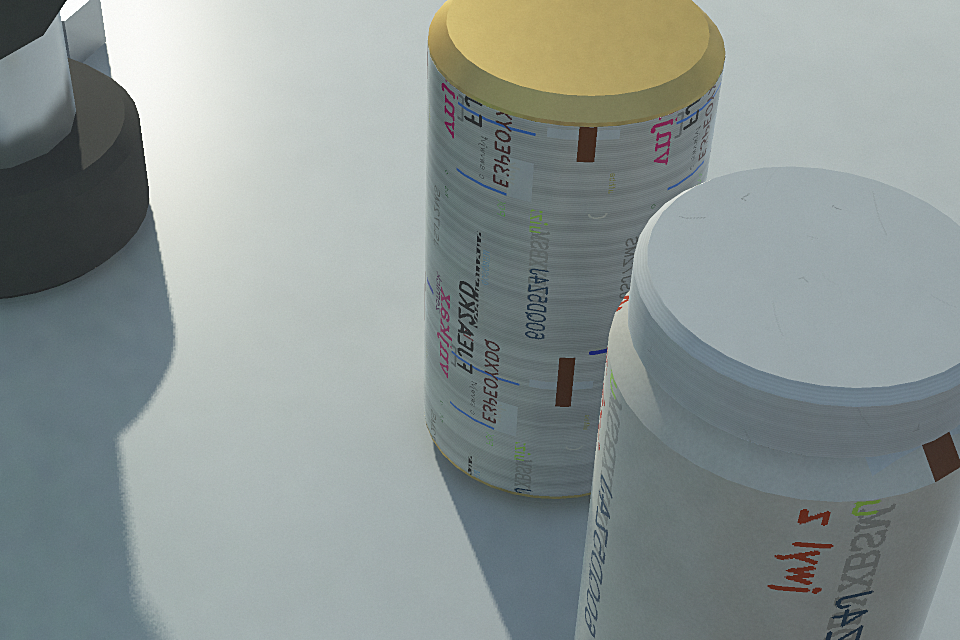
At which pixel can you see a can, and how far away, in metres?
(547, 214), 0.340 metres

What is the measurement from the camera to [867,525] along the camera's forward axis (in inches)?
9.80

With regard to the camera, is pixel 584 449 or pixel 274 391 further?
pixel 274 391

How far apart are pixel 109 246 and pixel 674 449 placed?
0.258 meters

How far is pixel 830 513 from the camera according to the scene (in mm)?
246

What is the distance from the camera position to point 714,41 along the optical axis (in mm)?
345

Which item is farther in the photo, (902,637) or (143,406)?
(143,406)

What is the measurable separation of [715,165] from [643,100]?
0.647 feet

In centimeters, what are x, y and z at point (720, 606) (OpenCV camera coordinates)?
(4.1, 4.8, 26.6)

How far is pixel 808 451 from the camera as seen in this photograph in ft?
0.792

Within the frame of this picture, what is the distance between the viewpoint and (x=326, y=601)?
0.377 m

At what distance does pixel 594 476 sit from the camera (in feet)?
0.949

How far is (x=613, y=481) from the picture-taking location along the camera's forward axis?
0.274 metres

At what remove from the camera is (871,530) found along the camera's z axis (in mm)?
250

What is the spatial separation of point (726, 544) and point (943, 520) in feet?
0.121

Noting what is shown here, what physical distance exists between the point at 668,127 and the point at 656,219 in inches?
2.78

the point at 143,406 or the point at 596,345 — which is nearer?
the point at 596,345

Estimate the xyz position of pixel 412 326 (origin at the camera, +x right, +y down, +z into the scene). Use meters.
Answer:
(-0.019, 0.002, 0.453)
